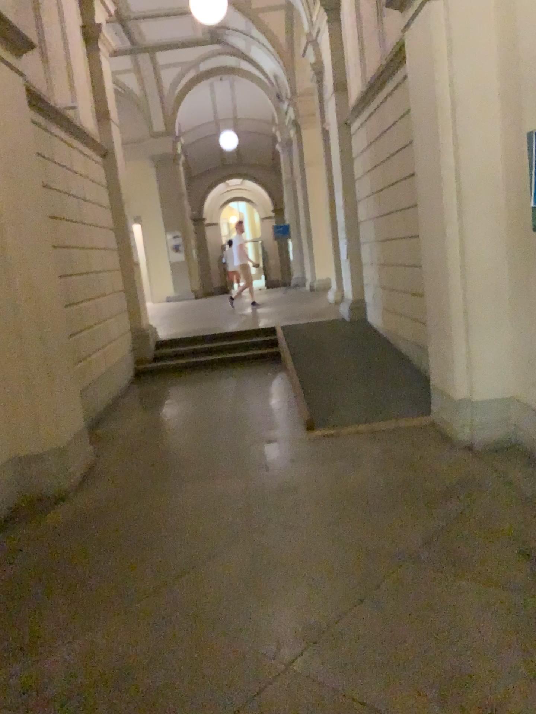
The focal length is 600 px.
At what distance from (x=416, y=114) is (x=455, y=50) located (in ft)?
1.59

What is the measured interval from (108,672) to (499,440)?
2.89m

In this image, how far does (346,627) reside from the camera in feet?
7.58

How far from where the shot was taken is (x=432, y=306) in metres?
4.15

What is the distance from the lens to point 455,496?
131 inches

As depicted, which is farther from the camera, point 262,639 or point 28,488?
point 28,488

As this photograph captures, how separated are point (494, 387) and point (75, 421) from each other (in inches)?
115

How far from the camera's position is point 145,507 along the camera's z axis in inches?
145

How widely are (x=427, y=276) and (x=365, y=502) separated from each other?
1648 mm

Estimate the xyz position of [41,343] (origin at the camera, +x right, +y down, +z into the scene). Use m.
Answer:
(-1.51, -0.08, 3.99)

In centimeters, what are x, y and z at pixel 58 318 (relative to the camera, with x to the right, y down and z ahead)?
(-148, -26, 422)

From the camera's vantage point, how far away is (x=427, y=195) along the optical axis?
394 cm

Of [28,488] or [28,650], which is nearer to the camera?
[28,650]

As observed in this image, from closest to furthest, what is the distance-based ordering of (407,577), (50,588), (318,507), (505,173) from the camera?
(407,577) < (50,588) < (318,507) < (505,173)

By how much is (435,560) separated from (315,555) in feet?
1.83

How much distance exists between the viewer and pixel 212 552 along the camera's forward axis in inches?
119

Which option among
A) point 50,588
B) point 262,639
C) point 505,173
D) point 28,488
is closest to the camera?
point 262,639

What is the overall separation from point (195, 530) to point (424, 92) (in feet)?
10.2

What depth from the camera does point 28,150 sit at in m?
3.97

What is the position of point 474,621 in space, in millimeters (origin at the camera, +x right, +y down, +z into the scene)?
(769, 1001, 2242)

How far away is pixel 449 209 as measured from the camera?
3.86 metres

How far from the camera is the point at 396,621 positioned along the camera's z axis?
230 cm
